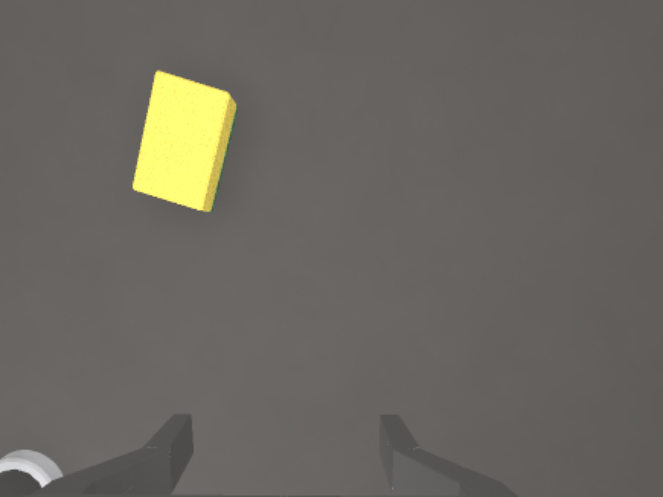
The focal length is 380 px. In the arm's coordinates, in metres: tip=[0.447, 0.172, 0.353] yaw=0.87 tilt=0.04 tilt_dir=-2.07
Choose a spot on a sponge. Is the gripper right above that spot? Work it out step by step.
Sponge: at (185, 142)
Spot straight below the gripper: (310, 307)
Error right in the image ≈ -0.114 m
Error up in the image ≈ 0.160 m
Image right, in the arm's axes = (cos(yaw), sin(yaw)) = (cos(0.87), sin(0.87)) = (0.645, 0.764)
Image up, in the arm's axes = (-sin(yaw), cos(yaw)) = (-0.764, 0.645)
Move = error right × image right + error up × image up = -0.114 × (0.645, 0.764) + 0.160 × (-0.764, 0.645) = (-0.196, 0.016) m
Target = tip + move = (0.447, 0.172) + (-0.196, 0.016) = (0.251, 0.188) m
Length of the move = √((-0.196)² + 0.016²) = 0.197 m
Lined up (within 0.02 m)? 0.197 ≥ 0.02, so no
